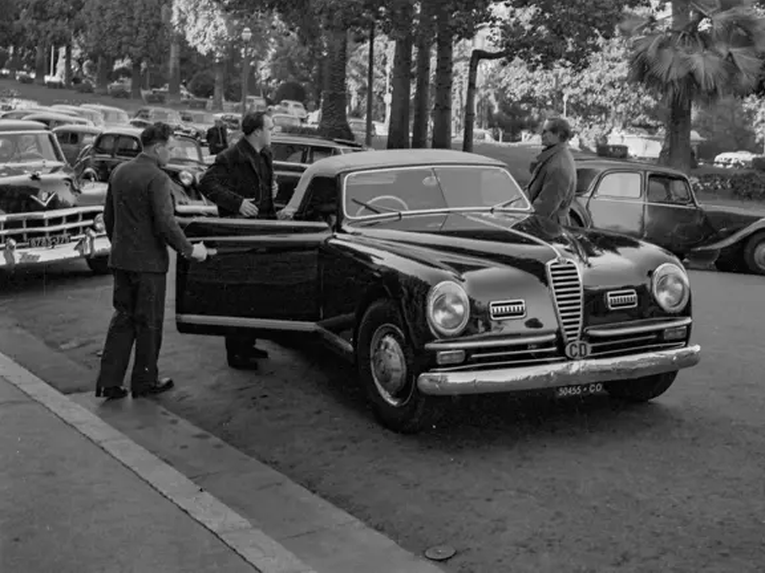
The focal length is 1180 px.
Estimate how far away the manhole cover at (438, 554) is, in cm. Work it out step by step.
Edge pixels: (424, 553), (456, 553)
True span ≈ 13.9 cm
Apparent span = 456 − 424 = 32 px
Distance = focal length × true span ÷ apparent span = 1180 × 13.9 ÷ 32 = 512.6 cm
